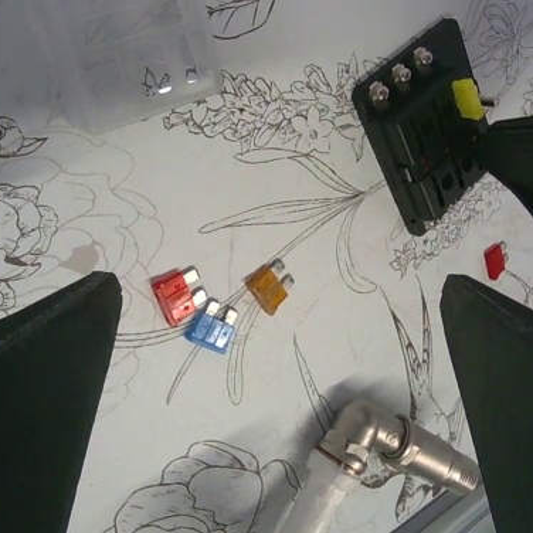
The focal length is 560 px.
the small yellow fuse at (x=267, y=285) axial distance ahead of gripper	5 cm
